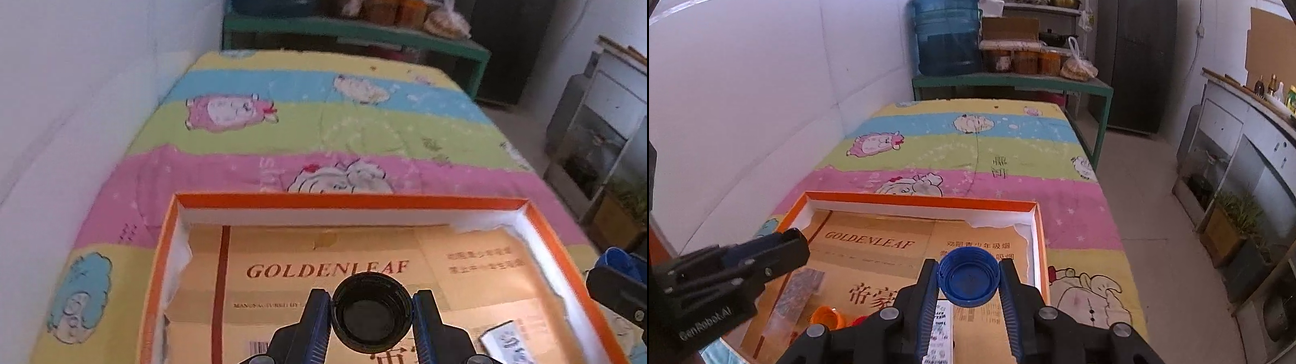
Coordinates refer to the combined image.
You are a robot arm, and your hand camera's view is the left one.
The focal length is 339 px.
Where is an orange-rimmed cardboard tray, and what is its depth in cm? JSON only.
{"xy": [325, 201], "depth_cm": 24.6}
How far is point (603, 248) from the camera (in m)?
1.16
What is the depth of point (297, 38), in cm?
117.2
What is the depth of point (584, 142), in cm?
132.9
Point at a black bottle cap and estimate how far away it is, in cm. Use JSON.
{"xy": [371, 318], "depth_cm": 11.9}
